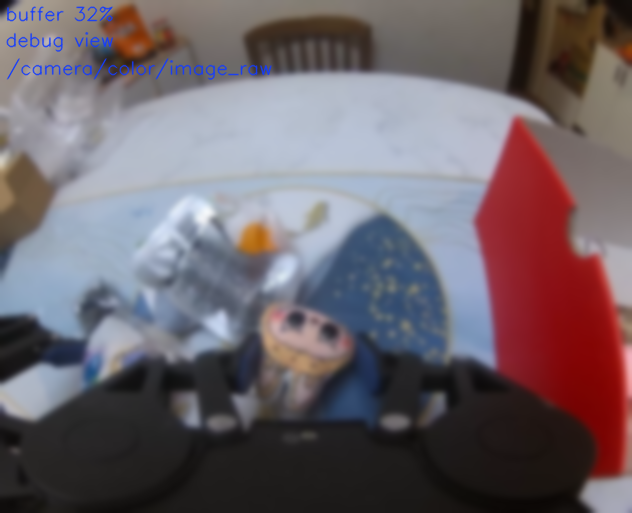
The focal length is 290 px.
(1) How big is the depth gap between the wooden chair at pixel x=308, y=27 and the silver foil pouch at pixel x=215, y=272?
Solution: 59.9 centimetres
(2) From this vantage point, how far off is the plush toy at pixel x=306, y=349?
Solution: 12.8 centimetres
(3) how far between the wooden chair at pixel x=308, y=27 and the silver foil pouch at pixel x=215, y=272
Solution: 104.1 centimetres
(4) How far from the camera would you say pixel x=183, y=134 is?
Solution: 36.7 centimetres
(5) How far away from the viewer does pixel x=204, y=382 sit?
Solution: 7.4 centimetres
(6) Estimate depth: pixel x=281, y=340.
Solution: 13.1 centimetres
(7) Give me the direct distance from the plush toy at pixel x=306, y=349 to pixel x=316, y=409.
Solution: 6.1 centimetres
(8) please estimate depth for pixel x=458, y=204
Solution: 24.2 centimetres
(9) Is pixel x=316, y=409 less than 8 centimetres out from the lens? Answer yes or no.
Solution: no
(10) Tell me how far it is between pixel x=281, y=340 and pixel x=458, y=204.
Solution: 20.7 centimetres
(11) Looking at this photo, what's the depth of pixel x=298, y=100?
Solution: 37.9 centimetres
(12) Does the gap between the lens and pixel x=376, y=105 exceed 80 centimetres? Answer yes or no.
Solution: no
